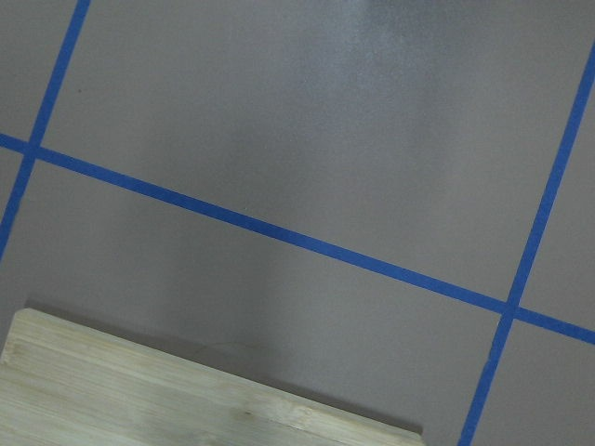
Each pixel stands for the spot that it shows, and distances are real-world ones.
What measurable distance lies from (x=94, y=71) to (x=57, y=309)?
192 millimetres

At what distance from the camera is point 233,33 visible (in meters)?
0.340

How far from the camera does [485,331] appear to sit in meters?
0.341

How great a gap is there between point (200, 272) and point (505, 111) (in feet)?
0.897

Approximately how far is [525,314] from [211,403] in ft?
0.835

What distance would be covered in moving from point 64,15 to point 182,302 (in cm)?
24.7

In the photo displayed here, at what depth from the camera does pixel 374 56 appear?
0.341 metres

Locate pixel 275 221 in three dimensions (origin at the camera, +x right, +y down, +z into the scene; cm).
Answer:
(-1.8, 0.0, 34.0)

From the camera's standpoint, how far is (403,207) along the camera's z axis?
1.117 ft

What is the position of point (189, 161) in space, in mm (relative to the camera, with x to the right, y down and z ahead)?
(-87, -48, 340)

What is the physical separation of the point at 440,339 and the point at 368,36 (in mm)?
247

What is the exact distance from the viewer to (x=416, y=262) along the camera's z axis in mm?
341

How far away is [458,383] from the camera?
0.341m

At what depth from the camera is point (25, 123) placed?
0.340m

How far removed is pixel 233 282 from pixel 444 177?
187 mm

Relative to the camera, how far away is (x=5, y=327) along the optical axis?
33.9 centimetres

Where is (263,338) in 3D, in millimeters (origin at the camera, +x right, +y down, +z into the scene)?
(-28, 93, 340)

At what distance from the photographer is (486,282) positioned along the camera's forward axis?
0.341 metres
